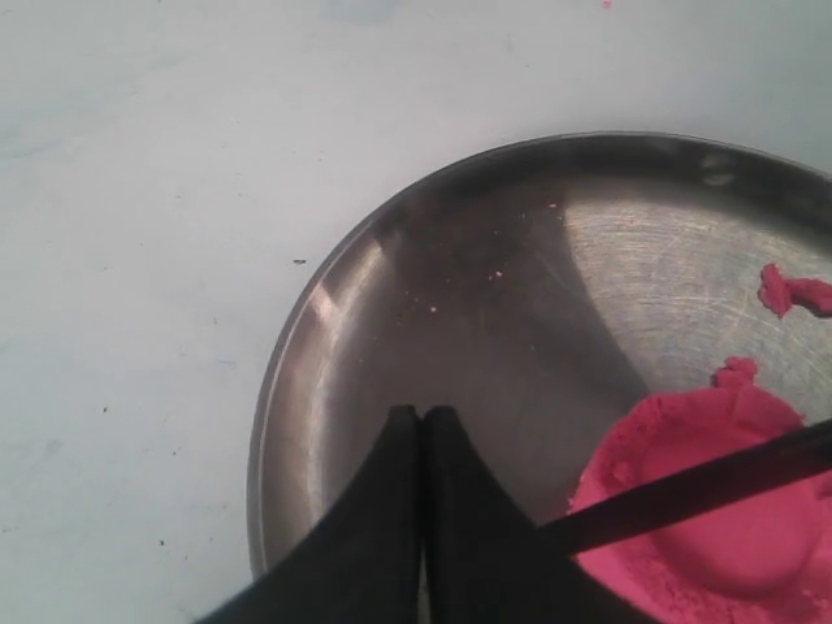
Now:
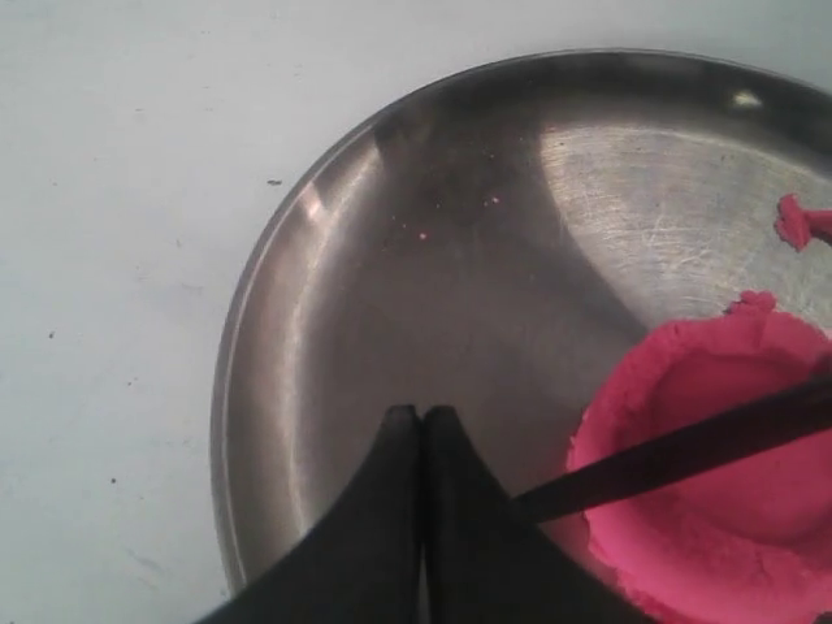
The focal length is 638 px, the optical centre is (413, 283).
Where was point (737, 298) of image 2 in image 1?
[723, 364]
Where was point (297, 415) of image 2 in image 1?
[321, 480]
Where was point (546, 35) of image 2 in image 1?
[546, 115]
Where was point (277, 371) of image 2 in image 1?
[304, 439]
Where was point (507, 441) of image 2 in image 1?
hidden
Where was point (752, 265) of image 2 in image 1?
[736, 332]
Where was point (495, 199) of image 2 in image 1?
[499, 273]
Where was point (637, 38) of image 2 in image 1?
[630, 115]
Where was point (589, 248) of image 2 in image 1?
[585, 318]
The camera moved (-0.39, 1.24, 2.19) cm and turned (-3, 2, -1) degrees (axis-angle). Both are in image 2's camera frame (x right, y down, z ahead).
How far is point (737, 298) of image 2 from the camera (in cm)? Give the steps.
Same point in image 1: (723, 364)
Lens distortion: small
With the camera's turn undone = (723, 364) rotated by (3, -2, 1) degrees = (693, 334)
Shift in x = 693 - 737 = -44 px
Pixels from centre = 693 - 413 = 280 px
Depth = (focal length × move right - pixels from centre × move ahead) / shift = (638 × (-0.39) - 280 × 2.19) / (-44) = (-248.82 - 613.2) / (-44) = -862.02 / (-44) = 19.6 cm
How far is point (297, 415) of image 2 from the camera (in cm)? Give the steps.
Same point in image 1: (321, 480)
Lens distortion: small
With the camera's turn undone = (321, 480) rotated by (3, -2, 1) degrees = (297, 443)
Shift in y = 443 - 415 = 28 px
Pixels from centre = 443 - 283 = 160 px
Depth = (focal length × move down - pixels from centre × move ahead) / shift = (638 × 1.24 - 160 × 2.19) / 28 = (791.12 - 350.4) / 28 = 440.72 / 28 = 15.7 cm
